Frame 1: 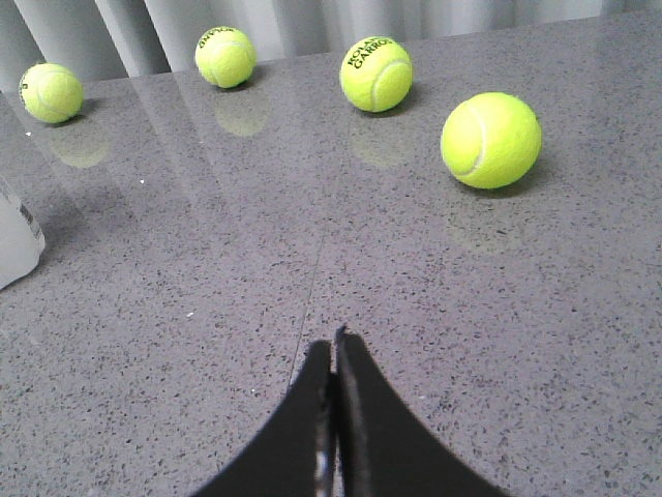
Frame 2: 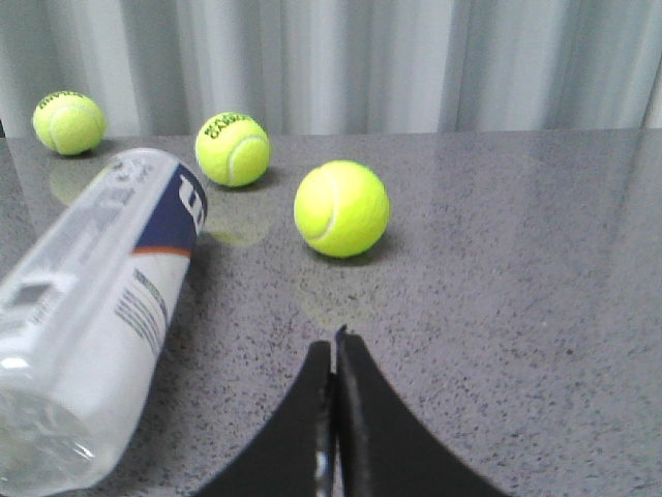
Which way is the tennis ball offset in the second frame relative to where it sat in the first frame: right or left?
left
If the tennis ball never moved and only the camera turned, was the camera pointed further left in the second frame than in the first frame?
no
